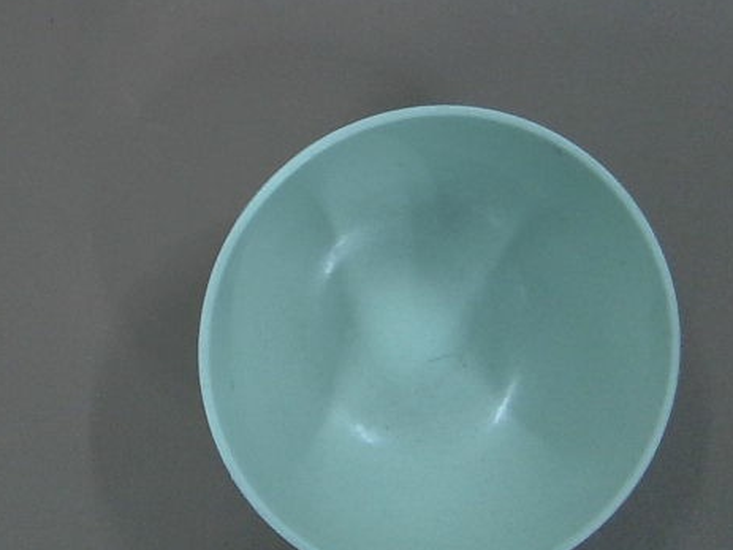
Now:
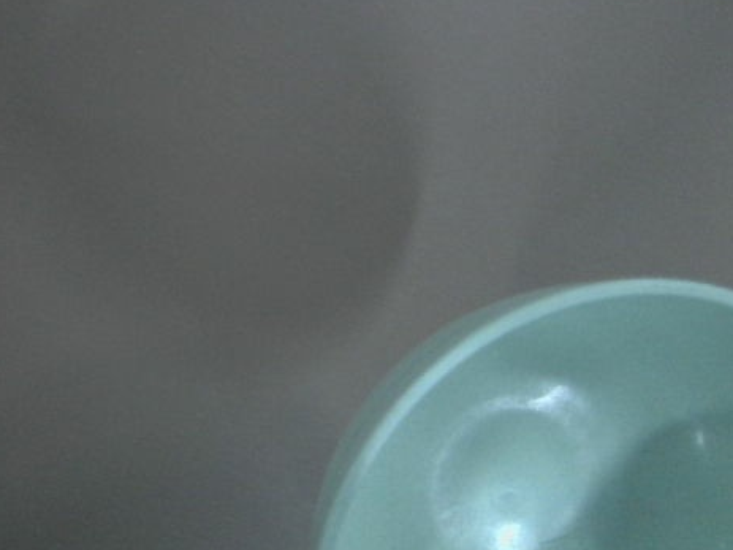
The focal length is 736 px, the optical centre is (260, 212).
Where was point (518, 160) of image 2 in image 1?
out of view
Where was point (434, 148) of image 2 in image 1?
out of view
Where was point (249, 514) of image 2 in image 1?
out of view
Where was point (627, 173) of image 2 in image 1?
out of view
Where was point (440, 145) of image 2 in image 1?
out of view
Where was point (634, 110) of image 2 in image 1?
out of view
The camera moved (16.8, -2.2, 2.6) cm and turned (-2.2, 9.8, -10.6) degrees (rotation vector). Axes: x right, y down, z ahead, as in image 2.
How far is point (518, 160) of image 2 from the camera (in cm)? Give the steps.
Match in image 1: out of view, so can't triangulate
Estimated depth: about 29.0 cm
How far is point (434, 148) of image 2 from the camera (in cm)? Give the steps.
Match in image 1: out of view, so can't triangulate
Estimated depth: about 28.2 cm
